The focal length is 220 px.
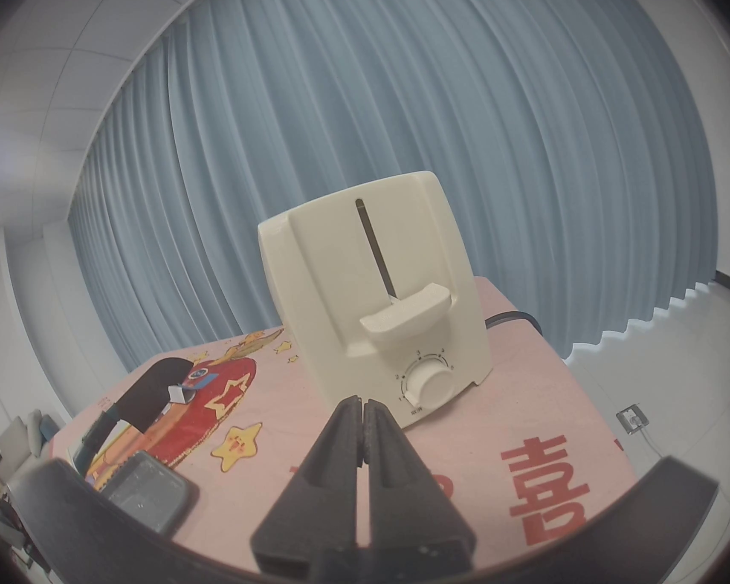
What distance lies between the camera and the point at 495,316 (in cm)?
21.6

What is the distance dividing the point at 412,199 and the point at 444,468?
0.162 m

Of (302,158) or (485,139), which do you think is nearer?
(485,139)

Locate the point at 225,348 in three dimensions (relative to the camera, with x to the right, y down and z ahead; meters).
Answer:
(-0.332, 0.136, 0.468)

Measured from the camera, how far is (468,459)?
106 mm

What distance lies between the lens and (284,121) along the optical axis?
74.9 cm

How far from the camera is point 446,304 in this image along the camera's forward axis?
4.26 inches

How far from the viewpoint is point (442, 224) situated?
126mm

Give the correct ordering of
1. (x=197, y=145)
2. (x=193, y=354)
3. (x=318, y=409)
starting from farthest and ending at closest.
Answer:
(x=197, y=145) > (x=193, y=354) > (x=318, y=409)

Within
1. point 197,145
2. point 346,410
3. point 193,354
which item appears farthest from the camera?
point 197,145

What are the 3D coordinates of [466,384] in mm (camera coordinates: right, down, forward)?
(74, 68, 147)

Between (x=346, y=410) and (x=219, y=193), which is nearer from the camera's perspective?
(x=346, y=410)

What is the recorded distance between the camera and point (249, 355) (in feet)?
1.259

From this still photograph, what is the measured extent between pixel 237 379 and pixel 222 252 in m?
0.960

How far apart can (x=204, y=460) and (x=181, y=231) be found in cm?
135.6

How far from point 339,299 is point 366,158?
829mm

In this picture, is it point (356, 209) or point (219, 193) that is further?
point (219, 193)

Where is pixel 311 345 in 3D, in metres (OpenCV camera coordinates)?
(-0.029, 0.029, 0.115)

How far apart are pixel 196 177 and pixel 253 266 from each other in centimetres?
58.7

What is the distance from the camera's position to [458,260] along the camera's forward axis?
132 mm

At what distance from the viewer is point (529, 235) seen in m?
0.740

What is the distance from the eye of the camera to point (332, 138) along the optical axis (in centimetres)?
74.1

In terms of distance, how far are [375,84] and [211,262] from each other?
3.678 feet
